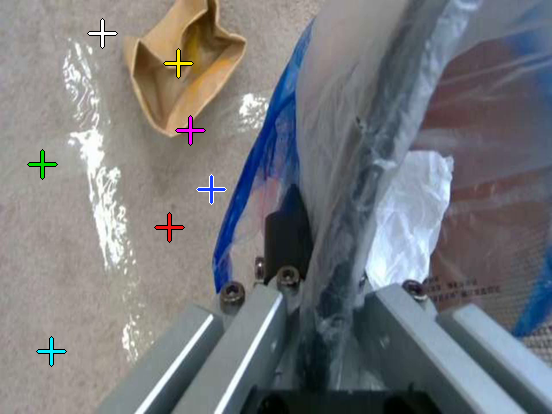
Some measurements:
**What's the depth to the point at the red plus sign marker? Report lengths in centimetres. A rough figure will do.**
41 centimetres

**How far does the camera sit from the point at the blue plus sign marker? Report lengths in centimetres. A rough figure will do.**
43 centimetres

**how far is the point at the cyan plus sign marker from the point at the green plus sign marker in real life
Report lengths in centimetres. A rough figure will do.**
18 centimetres

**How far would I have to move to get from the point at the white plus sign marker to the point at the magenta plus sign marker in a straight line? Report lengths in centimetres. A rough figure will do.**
15 centimetres

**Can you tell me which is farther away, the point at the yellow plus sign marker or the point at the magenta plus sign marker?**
The point at the magenta plus sign marker

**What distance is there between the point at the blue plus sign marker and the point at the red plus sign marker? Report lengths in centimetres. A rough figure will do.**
7 centimetres

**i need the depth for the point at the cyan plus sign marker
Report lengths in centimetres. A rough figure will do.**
37 centimetres

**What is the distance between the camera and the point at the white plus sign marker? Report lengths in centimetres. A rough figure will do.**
38 centimetres

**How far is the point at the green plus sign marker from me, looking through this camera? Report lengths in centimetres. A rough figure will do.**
36 centimetres

